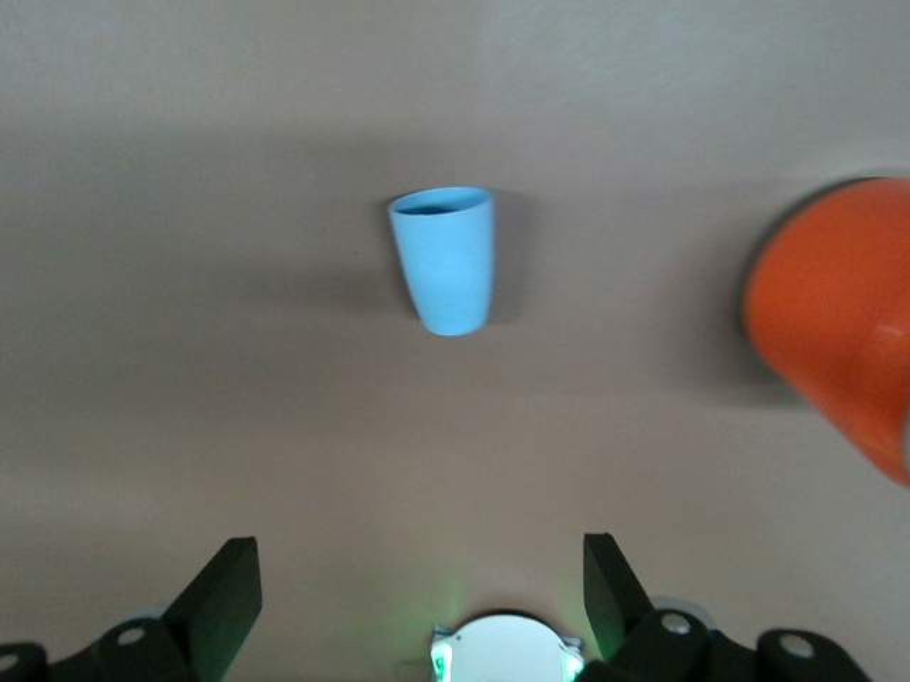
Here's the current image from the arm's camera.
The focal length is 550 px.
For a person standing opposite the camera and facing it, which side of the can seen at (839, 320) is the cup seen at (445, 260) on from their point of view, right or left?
right
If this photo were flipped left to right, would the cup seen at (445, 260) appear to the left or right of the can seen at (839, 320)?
right
